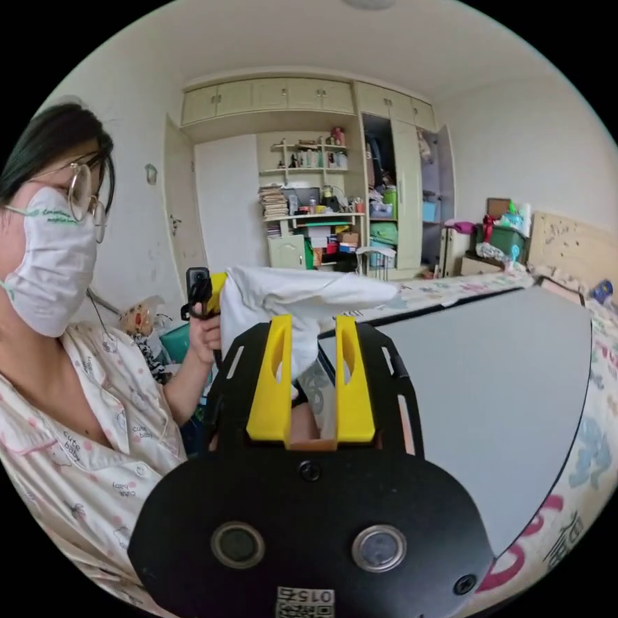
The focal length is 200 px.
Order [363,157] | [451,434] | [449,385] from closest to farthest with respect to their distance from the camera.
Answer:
1. [451,434]
2. [449,385]
3. [363,157]

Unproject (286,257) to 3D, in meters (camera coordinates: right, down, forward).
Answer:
(-0.336, -0.784, 2.936)

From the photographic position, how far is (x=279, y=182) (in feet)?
10.363

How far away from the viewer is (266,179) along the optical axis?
10.263 ft

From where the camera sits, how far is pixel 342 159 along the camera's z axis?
9.565ft

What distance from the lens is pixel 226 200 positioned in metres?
3.145

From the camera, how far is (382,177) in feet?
9.068

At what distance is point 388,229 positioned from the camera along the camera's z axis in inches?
118.25

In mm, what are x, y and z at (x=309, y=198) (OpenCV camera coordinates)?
(1, -1867, 3052)

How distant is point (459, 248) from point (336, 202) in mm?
2081

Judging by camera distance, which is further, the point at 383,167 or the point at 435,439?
the point at 383,167

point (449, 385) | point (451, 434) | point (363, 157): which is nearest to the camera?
point (451, 434)

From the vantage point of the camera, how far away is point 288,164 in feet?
9.622

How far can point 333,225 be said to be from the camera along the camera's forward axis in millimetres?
3218

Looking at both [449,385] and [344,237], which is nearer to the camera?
[449,385]

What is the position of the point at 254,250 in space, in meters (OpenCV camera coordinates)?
(-1.015, -1.117, 3.545)

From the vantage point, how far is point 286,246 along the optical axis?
2878mm

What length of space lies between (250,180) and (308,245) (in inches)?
65.94

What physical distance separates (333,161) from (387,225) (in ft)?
4.855

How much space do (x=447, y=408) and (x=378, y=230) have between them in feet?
10.733

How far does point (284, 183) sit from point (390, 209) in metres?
1.889

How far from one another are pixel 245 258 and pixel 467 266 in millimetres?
3602
